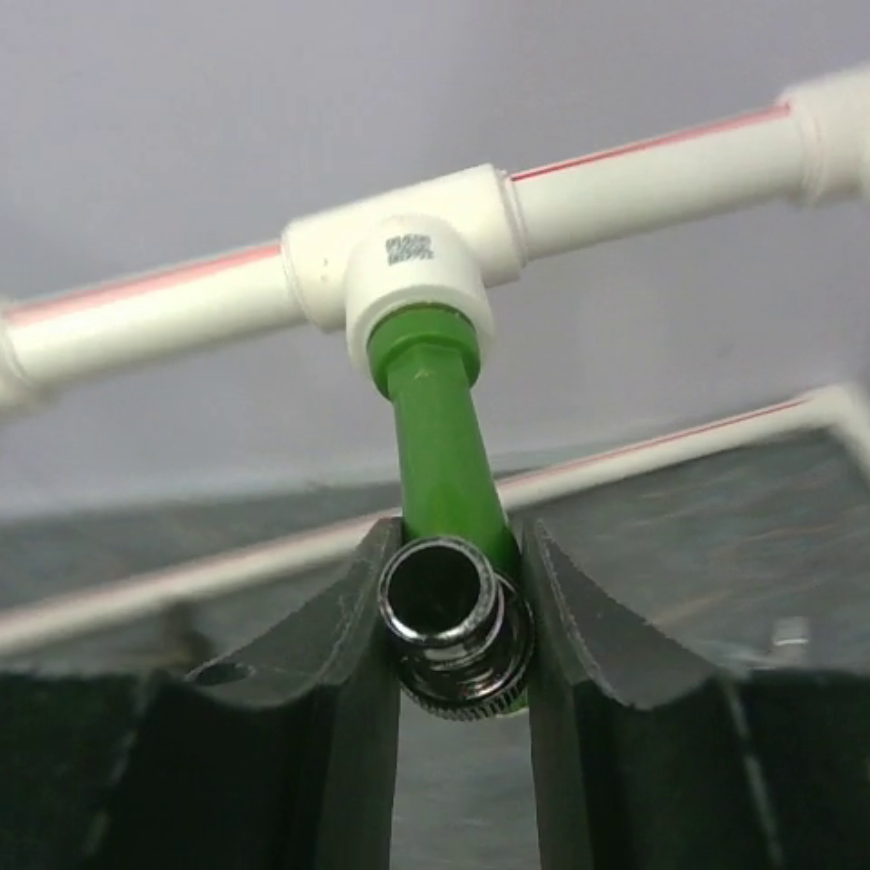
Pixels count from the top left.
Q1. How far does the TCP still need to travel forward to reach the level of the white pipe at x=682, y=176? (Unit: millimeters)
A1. around 97 mm

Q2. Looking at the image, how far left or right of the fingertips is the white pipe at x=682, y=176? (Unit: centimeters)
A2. right by 6 cm

